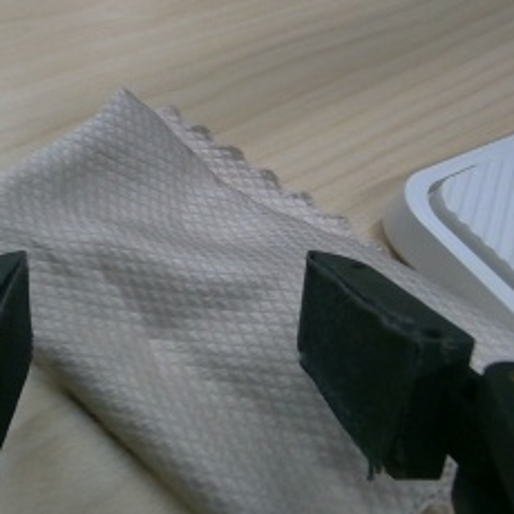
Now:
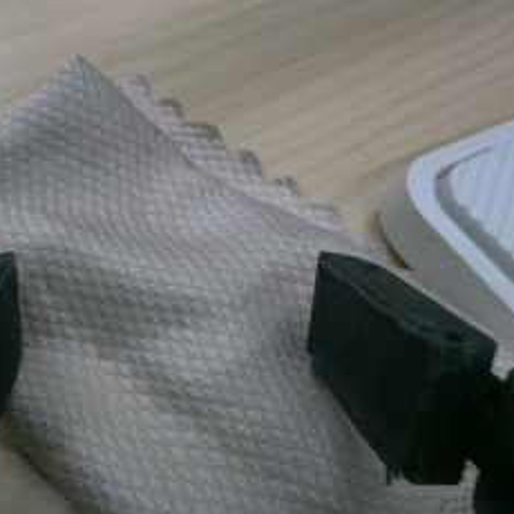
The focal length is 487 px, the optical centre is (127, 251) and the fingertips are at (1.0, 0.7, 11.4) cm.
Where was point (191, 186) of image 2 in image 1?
[220, 199]
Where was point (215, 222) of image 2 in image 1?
[242, 229]
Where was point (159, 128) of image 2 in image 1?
[192, 150]
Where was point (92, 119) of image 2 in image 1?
[137, 142]
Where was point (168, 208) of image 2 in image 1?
[201, 218]
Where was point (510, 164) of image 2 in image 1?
[492, 178]
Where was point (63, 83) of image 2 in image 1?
[114, 113]
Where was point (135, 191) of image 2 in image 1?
[173, 203]
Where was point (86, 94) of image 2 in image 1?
[133, 122]
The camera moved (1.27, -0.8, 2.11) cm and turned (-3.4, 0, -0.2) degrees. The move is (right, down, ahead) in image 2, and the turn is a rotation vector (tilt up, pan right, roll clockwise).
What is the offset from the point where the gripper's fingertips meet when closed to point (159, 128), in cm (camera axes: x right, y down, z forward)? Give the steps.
Same point in image 1: (192, 150)
Lens distortion: small
Without the rotation = (192, 150) rotated by (3.4, 0, 0.2) degrees = (193, 120)
Disparity in x = 193 − 159 = 34 px
Pixels from centre = 193 − 127 = 66 px
Depth = (focal length × move right − pixels from centre × move ahead) ÷ disparity = (487 × 1.27 − 66 × 2.11) ÷ 34 = (618.49 − 139.26) ÷ 34 = 479.23 ÷ 34 = 14.1 cm
Right of the camera = (x − centre x) × depth ÷ focal length = (159 − 127) × 14.1 ÷ 487 = 0.9 cm
Down from the camera = (y − centre y) × depth ÷ focal length = (128 − 251) × 14.1 ÷ 487 = -3.6 cm
From the fingertips = (right, down, depth) − fingertips = (0.9, -3.6, 14.1) − (1.0, 0.7, 11.4) = (-0.1, -4.3, 2.7) cm
Between the fingers? no
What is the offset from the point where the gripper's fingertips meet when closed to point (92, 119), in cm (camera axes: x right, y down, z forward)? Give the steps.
Same point in image 1: (137, 142)
Lens distortion: small
Without the rotation = (137, 142) rotated by (3.4, 0, 0.2) degrees = (138, 111)
Disparity in x = 138 − 92 = 46 px
Pixels from centre = 138 − 127 = 11 px
Depth = (focal length × move right − pixels from centre × move ahead) ÷ disparity = (487 × 1.27 − 11 × 2.11) ÷ 46 = (618.49 − 23.21) ÷ 46 = 595.28 ÷ 46 = 12.9 cm
Right of the camera = (x − centre x) × depth ÷ focal length = (92 − 127) × 12.9 ÷ 487 = -0.9 cm
Down from the camera = (y − centre y) × depth ÷ focal length = (119 − 251) × 12.9 ÷ 487 = -3.5 cm
From the fingertips = (right, down, depth) − fingertips = (-0.9, -3.5, 12.9) − (1.0, 0.7, 11.4) = (-1.9, -4.2, 1.5) cm
Between the fingers? no
